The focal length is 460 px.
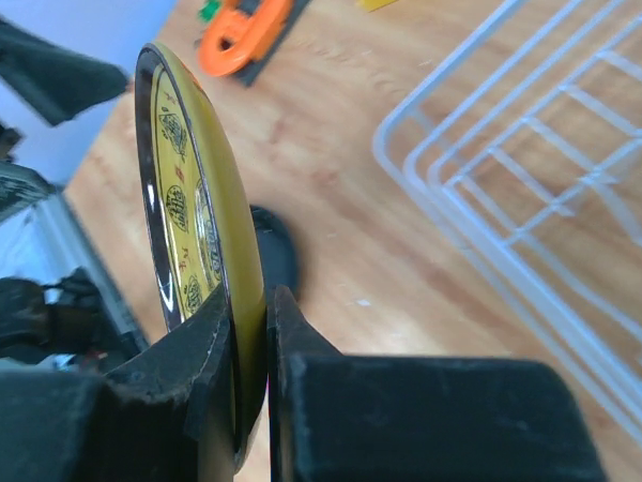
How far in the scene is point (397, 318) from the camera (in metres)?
0.38

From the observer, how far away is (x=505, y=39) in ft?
1.25

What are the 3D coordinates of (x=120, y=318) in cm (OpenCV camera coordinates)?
(-25.1, 9.7, 55.2)

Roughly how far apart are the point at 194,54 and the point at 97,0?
0.544 feet

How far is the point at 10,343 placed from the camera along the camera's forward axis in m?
0.45

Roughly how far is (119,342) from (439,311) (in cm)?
38.5

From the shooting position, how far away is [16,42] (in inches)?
9.25

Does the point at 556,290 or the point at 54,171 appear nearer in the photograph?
the point at 556,290

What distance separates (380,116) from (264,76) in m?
0.17

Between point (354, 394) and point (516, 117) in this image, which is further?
point (516, 117)

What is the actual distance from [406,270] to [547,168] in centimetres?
12.7

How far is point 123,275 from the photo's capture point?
0.57 meters

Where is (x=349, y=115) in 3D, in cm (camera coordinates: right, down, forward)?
(2.6, -12.1, 44.5)

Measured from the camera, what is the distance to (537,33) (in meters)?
0.37

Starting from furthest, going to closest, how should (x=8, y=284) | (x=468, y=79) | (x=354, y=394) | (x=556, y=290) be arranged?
(x=8, y=284), (x=468, y=79), (x=556, y=290), (x=354, y=394)

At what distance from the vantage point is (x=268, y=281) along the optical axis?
0.44m

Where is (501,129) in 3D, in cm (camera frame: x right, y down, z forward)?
(13.9, -8.7, 36.9)

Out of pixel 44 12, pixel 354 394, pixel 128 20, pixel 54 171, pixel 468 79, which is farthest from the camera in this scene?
pixel 54 171

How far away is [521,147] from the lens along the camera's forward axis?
35.9cm

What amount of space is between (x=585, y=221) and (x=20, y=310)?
20.64 inches

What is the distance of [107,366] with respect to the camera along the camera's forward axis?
21.17 inches

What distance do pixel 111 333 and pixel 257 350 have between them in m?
0.53

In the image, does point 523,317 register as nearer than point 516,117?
Yes
